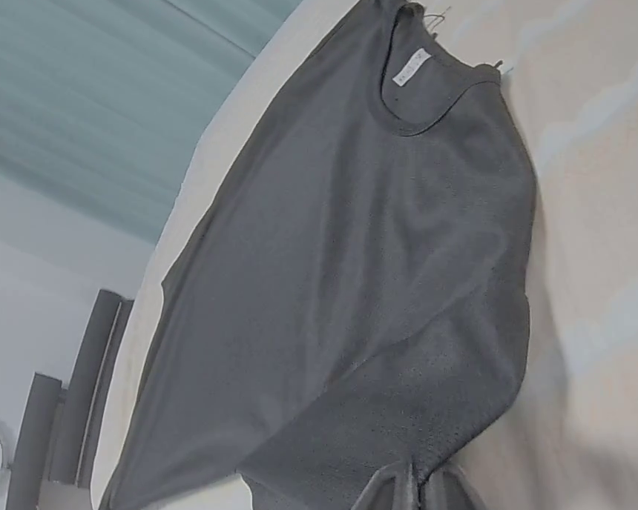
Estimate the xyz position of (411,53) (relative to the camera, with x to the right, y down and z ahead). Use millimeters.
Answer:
(65, -156, 269)

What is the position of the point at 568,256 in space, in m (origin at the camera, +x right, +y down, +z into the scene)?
(0.083, 0.000, 0.111)

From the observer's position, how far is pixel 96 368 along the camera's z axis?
214.8cm

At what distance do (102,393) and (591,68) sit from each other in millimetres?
2572

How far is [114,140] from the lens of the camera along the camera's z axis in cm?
213.5

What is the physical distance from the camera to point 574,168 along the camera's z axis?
4.76 inches

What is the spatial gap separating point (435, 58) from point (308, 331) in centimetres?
19.8

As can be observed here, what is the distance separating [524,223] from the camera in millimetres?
123

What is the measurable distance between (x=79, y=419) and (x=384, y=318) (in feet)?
7.99

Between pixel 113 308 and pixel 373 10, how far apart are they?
250.4cm

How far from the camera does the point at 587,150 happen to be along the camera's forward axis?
0.388 feet

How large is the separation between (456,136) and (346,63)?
0.25 metres

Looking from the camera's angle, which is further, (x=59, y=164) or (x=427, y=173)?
(x=59, y=164)

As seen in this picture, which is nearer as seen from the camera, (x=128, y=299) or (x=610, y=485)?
(x=610, y=485)

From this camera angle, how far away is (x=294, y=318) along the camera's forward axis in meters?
0.23

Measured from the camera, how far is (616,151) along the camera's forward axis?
0.11 m

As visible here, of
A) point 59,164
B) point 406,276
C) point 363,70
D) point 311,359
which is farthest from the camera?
point 59,164

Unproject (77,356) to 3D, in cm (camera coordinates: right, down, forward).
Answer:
(-145.3, 57.5, 212.8)

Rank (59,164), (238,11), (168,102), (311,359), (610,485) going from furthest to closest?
(59,164) → (168,102) → (238,11) → (311,359) → (610,485)

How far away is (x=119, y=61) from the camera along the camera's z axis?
68.64 inches

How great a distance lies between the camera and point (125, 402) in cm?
72.3

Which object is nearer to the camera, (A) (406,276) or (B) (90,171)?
(A) (406,276)

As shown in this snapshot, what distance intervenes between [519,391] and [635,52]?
144 mm
